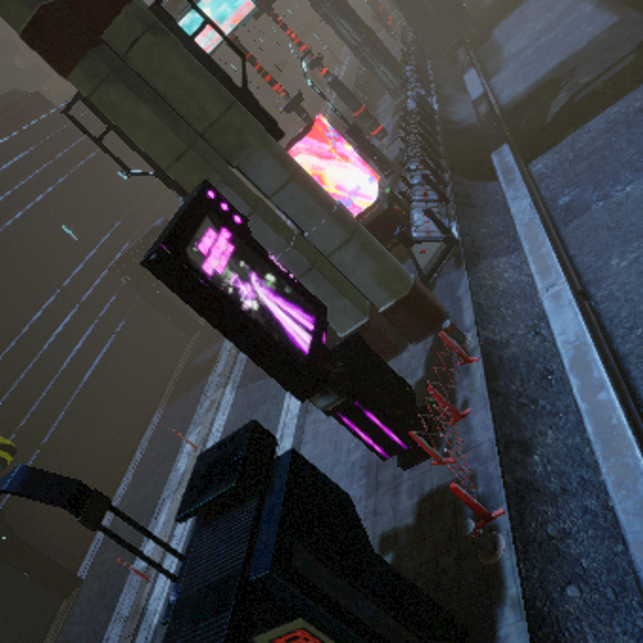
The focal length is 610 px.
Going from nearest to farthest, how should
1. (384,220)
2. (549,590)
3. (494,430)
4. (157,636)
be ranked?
(549,590) → (494,430) → (157,636) → (384,220)

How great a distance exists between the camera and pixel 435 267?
15.4 m

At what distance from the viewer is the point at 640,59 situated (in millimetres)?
17282

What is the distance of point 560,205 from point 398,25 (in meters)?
40.6

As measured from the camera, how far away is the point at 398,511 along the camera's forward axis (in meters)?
10.9

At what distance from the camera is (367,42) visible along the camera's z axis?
2939 cm

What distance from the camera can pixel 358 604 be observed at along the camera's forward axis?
727 centimetres

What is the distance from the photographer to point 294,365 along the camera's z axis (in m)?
9.55

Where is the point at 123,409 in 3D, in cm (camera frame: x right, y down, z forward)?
(-760, 322, 2393)

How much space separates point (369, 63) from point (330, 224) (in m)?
21.3

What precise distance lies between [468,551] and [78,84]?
1054 cm

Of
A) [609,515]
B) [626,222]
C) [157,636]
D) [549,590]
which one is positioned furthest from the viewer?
[157,636]

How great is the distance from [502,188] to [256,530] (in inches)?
503

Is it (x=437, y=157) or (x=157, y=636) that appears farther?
(x=437, y=157)

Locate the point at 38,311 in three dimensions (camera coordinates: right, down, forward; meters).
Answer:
(-10.76, -0.52, 23.12)

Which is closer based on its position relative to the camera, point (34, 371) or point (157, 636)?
point (157, 636)

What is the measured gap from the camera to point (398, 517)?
427 inches

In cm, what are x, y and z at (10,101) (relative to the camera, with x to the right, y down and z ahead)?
(-1509, -1075, 2799)

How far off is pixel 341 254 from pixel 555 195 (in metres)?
6.88

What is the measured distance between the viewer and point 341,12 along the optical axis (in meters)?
28.7

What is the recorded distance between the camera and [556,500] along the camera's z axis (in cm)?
962

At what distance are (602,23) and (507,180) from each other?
31.6ft
